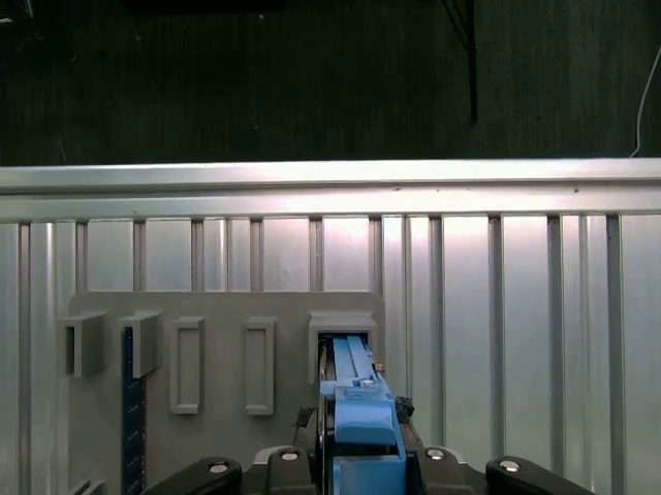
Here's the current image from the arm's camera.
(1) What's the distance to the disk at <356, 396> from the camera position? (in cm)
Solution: About 13.5 cm.
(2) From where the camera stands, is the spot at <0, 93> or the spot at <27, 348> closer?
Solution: The spot at <27, 348> is closer.
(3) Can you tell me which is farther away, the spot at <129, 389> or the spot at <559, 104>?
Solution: I'd go with the spot at <559, 104>.
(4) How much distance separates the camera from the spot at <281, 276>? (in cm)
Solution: The camera is 27.1 cm from the spot at <281, 276>.
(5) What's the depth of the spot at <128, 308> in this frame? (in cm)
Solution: Somewhere near 26.3 cm.
